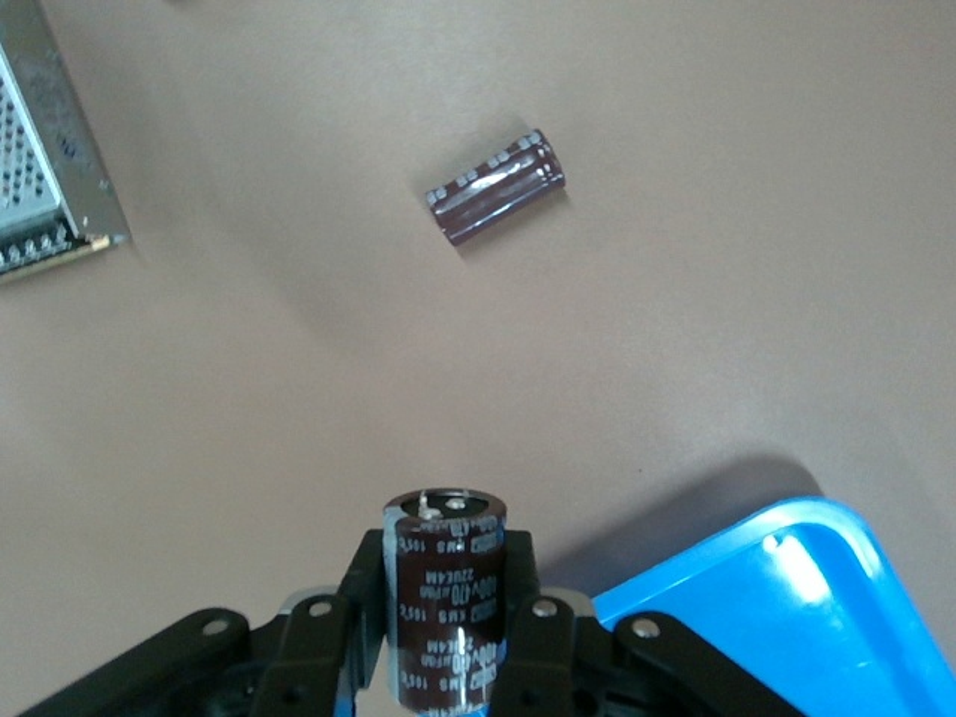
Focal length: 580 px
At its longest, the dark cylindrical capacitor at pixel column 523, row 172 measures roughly 2.4 inches.
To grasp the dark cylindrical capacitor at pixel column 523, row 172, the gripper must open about 1.0 inches.
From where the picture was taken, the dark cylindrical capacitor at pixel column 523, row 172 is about 10.3 inches away.
